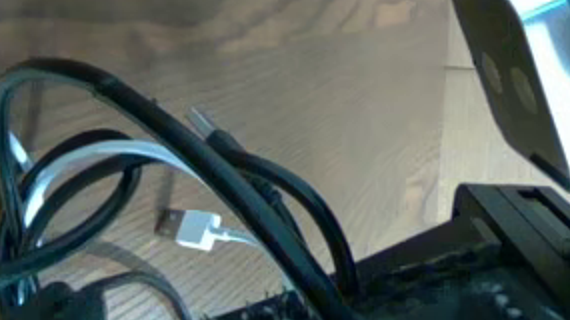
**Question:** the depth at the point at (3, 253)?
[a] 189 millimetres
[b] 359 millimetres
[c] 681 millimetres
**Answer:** [a] 189 millimetres

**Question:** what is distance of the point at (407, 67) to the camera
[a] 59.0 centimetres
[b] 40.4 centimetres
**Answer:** [a] 59.0 centimetres

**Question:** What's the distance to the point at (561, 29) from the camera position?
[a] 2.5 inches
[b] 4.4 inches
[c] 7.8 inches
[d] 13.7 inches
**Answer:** [b] 4.4 inches

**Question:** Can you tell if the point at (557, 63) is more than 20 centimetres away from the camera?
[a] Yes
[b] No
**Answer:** [b] No

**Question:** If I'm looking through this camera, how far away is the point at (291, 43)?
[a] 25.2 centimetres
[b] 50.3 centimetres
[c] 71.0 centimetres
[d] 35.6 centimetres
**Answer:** [d] 35.6 centimetres

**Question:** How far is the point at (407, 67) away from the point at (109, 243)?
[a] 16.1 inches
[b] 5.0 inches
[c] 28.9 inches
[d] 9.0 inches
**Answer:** [a] 16.1 inches

